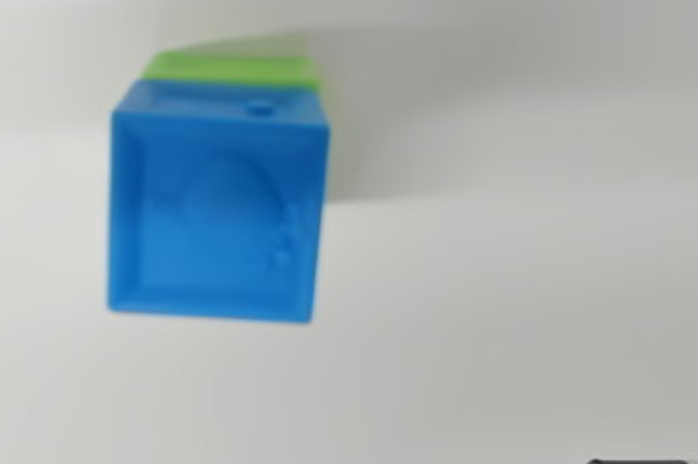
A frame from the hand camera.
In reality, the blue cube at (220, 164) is 5 cm wide.
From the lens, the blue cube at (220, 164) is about 23 cm away.
